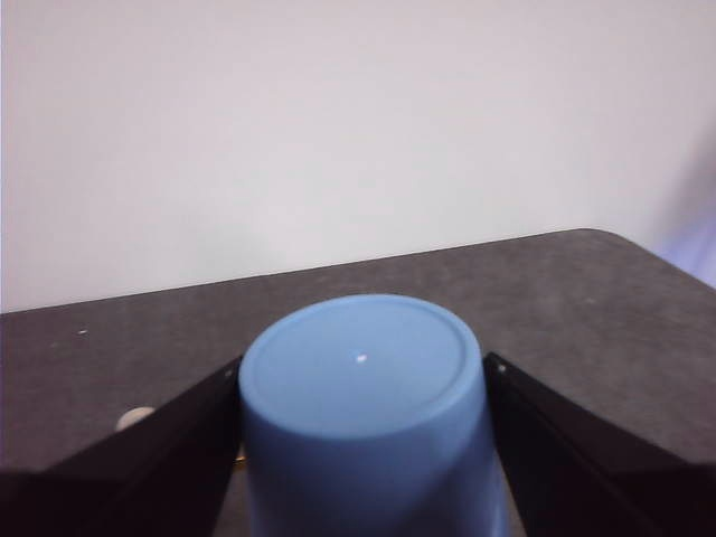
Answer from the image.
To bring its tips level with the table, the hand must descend 249 mm.
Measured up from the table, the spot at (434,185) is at 105 mm.
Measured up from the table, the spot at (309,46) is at 270 mm.
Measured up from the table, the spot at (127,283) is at 17 mm.
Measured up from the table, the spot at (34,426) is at 0 mm.
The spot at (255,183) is 127 mm above the table.
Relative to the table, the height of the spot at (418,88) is 228 mm.
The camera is 338 mm above the table.
